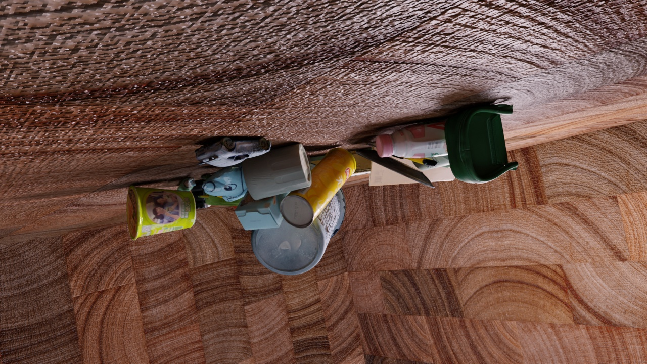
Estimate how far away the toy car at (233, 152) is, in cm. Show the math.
Edge pixels: (199, 164), (266, 138)
Physical span across the view ≈ 10.4 cm
Span in pixels = √((266 - 199)² + (164 - 138)²) = 72 px
Focal length ≈ 460 px
Distance from the camera = focal length · physical span / span in pixels = 460 · 10.4 / 72 = 66.4 cm
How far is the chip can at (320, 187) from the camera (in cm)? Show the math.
Edge pixels: (352, 154), (286, 221)
Physical span across the view ≈ 18.5 cm
Span in pixels = √((352 - 286)² + (221 - 154)²) = 94 px
Distance from the camera = focal length · physical span / span in pixels = 460 · 18.5 / 94 = 90.5 cm
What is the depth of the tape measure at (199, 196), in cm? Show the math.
Edge pixels: (194, 181), (203, 208)
Physical span across the view ≈ 7.0 cm
Span in pixels = √((203 - 194)² + (208 - 181)²) = 28 px
Distance from the camera = focal length · physical span / span in pixels = 460 · 7.0 / 28 = 115.0 cm
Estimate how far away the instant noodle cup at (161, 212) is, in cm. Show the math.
Edge pixels: (126, 211), (196, 211)
Physical span across the view ≈ 14.7 cm
Span in pixels = 196 - 126 = 70 px
Distance from the camera = focal length · physical span / span in pixels = 460 · 14.7 / 70 = 96.6 cm
